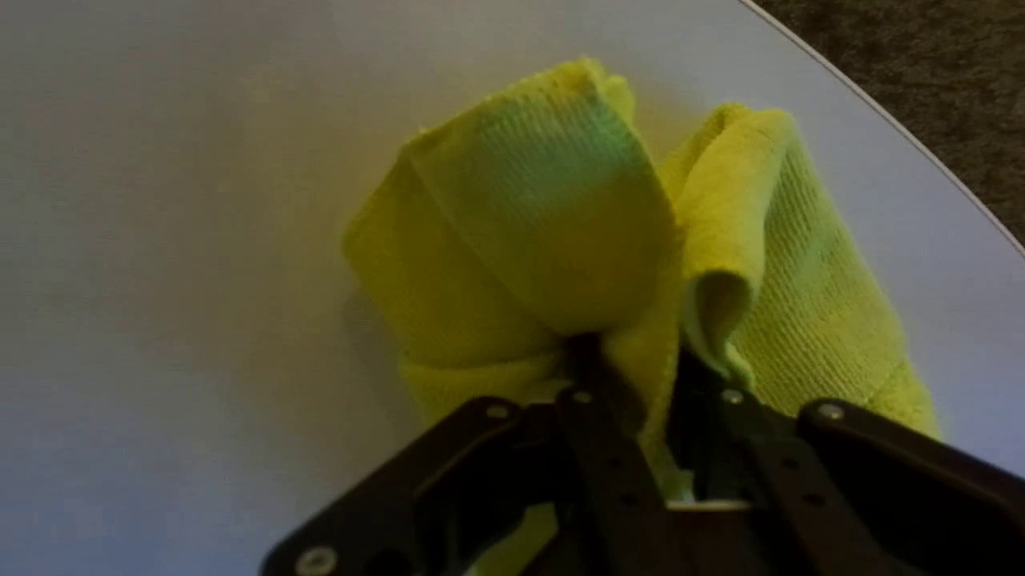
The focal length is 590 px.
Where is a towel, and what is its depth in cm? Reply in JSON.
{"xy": [532, 241], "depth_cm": 14.1}
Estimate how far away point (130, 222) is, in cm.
18.8
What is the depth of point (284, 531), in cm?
20.8
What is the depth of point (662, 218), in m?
0.139
